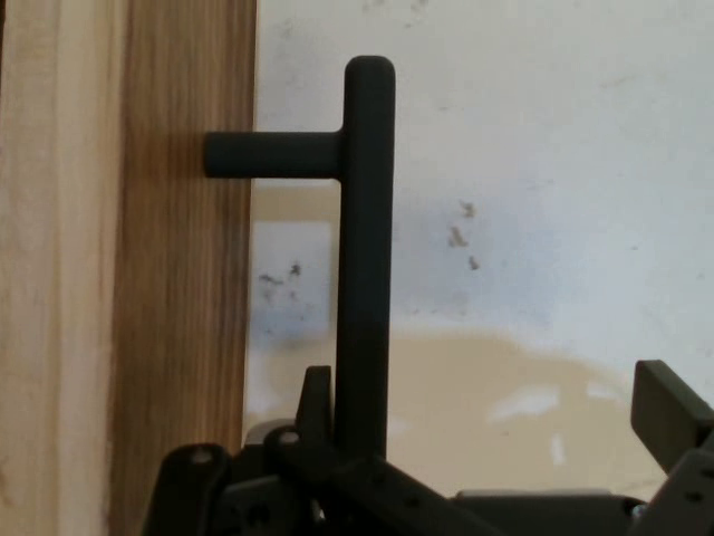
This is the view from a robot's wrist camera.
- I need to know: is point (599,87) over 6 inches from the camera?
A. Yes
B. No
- A
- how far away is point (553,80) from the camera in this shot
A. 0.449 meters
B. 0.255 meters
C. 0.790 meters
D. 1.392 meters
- B
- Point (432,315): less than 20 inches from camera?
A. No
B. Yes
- B
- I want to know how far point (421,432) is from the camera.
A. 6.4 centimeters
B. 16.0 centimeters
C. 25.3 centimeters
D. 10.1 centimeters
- C
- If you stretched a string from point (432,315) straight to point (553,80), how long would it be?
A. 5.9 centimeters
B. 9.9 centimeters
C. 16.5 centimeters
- B
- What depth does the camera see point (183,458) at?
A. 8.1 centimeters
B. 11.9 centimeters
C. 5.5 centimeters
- B
